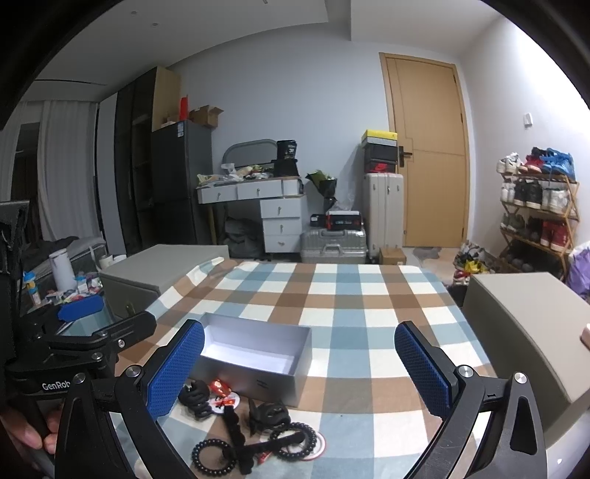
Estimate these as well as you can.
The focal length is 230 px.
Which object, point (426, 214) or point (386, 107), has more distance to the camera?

point (426, 214)

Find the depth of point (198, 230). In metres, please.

roughly 2.03 meters

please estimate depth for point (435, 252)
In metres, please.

roughly 2.02 meters

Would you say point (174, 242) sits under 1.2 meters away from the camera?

no

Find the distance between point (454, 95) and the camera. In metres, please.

roughly 1.55 meters

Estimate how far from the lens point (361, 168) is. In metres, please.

roughly 2.04 meters

